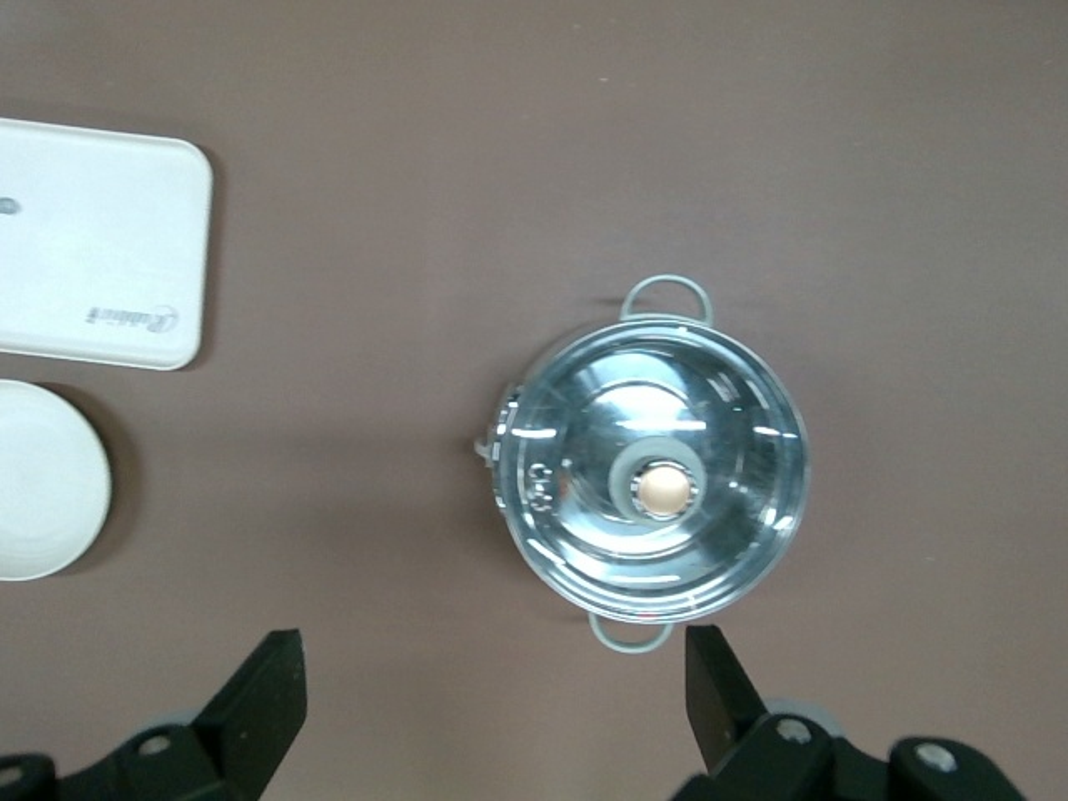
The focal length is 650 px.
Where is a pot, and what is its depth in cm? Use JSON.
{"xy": [659, 491], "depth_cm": 45.2}
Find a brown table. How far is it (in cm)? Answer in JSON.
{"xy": [501, 166], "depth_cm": 61.4}
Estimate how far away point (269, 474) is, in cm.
64.4
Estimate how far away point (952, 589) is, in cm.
64.4
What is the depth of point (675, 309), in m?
0.623
